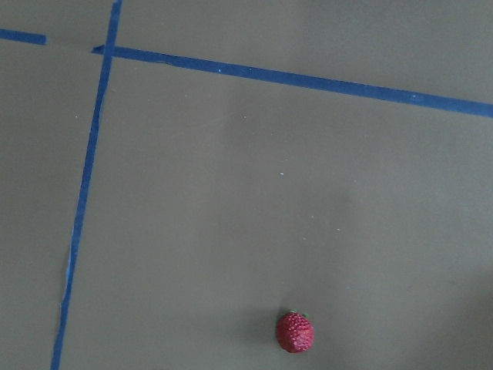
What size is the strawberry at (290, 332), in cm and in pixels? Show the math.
Real size: about 3.0 cm
Edge pixels: (276, 332), (313, 332)
Apparent size = 313 - 276 = 37 px
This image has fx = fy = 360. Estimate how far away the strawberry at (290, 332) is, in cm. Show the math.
Distance = focal length * real size / apparent size = 360 * 3.0 / 37 = 29.2 cm
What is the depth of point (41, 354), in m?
0.364
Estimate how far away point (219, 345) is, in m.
0.325
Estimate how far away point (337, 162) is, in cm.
29.9
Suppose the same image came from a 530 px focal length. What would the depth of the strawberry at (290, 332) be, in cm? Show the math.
Distance = focal length * real size / apparent size = 530 * 3.0 / 37 = 43.0 cm
